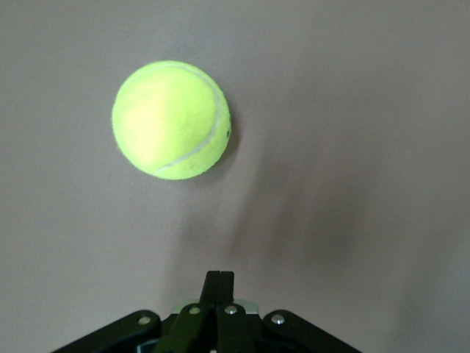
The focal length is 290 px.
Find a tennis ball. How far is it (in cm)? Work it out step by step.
Location: (170, 119)
Edges: (111, 120), (229, 120)
Size in the image = 229 - 111 = 118 px
Real size ~ 6.1 cm
Depth = focal length * real size / size in the image = 290 * 6.1 / 118 = 15.0 cm
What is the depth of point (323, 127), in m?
0.19
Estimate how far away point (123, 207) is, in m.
0.20
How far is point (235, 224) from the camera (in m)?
0.20
